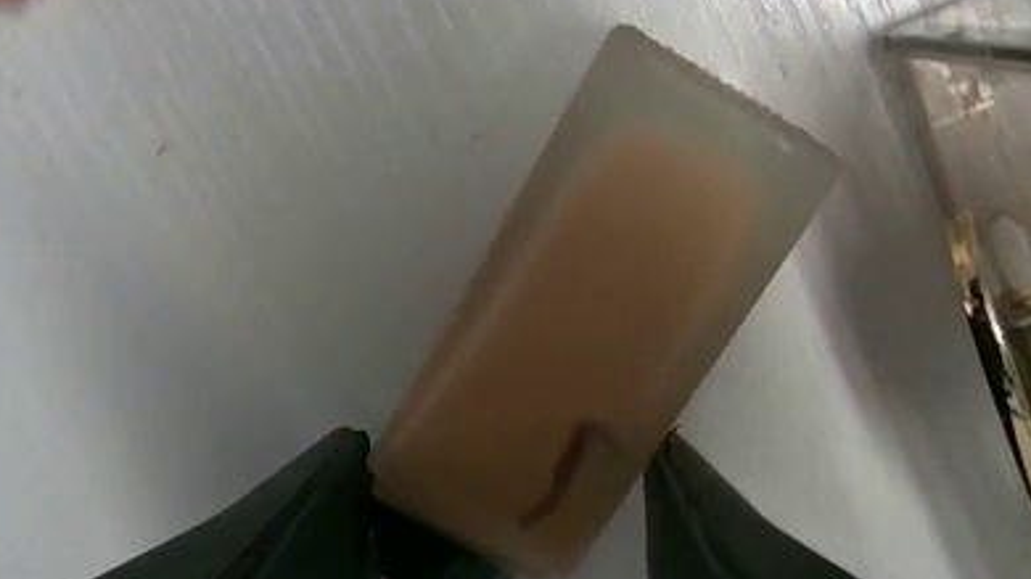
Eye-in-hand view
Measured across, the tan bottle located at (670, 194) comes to 3 centimetres.
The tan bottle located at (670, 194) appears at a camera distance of 12 centimetres.
